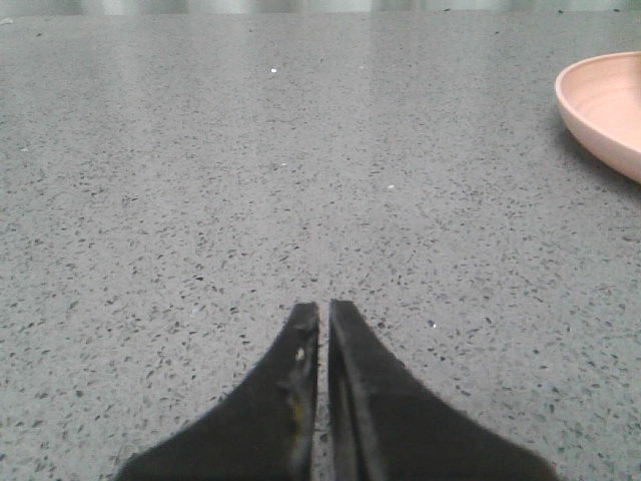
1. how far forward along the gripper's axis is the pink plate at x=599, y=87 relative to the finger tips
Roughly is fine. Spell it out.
twenty-four centimetres
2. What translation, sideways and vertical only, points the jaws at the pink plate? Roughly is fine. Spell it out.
nineteen centimetres to the right; four centimetres up
